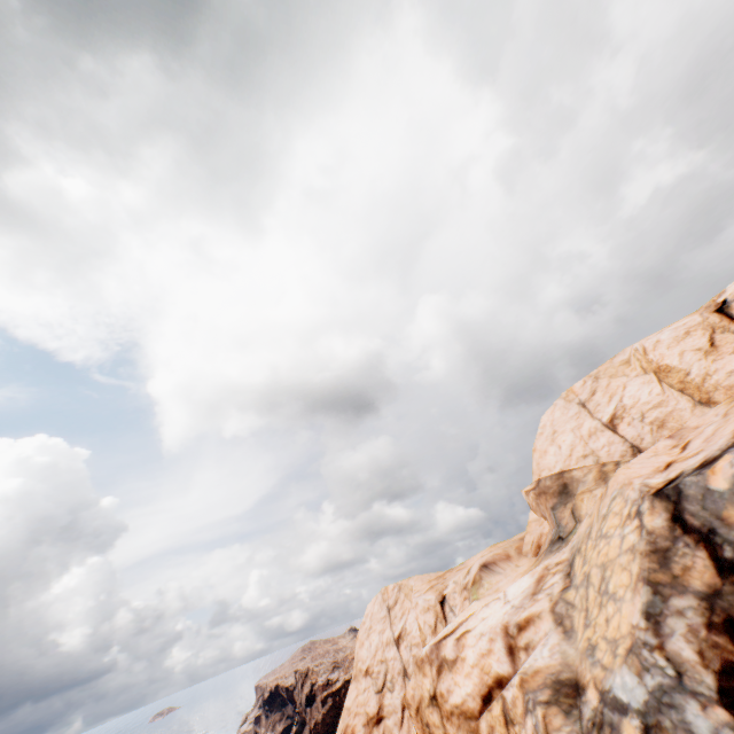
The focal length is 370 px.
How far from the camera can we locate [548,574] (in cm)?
1764

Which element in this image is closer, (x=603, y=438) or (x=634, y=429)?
(x=634, y=429)

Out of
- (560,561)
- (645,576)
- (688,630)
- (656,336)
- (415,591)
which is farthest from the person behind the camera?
(415,591)

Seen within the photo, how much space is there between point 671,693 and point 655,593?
8.19 ft

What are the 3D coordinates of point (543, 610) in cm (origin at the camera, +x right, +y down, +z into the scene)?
(760, 1052, 1584)

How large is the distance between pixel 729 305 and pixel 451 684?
29.5 meters

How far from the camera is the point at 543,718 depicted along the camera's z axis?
12648 mm

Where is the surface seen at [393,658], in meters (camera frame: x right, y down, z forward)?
(3.47, 37.58, 47.25)

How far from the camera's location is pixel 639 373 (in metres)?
33.2

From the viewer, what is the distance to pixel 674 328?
28391mm

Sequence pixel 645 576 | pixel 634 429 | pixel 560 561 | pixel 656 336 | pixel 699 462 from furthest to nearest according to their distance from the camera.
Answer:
pixel 634 429 > pixel 656 336 > pixel 560 561 > pixel 699 462 > pixel 645 576

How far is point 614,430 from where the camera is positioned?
1324 inches

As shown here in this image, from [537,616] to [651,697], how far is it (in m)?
6.23

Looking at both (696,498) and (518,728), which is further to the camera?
(518,728)

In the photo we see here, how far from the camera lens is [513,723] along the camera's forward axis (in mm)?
14172

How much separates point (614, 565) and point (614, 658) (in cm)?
280

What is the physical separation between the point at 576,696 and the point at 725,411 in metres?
12.2

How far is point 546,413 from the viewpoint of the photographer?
43.4m

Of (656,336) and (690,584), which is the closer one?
(690,584)

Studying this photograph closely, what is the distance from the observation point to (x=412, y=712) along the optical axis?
776 inches

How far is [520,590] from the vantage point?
18.1 metres

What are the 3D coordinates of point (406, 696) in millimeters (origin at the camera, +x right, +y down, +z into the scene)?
(2168, 18067, 20109)

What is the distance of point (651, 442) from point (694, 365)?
23.7ft
